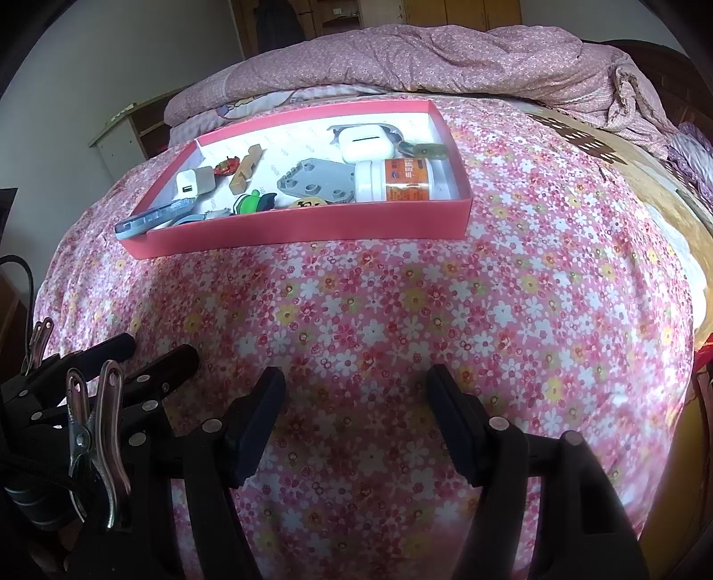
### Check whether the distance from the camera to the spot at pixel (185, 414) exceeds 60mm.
yes

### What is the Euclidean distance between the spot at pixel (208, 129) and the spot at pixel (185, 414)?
Best guess: 879mm.

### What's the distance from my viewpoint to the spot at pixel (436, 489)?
It's about 93mm away.

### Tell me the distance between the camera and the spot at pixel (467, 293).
The camera is 138mm from the spot at pixel (467, 293).

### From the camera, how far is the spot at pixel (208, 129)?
That's 646mm.

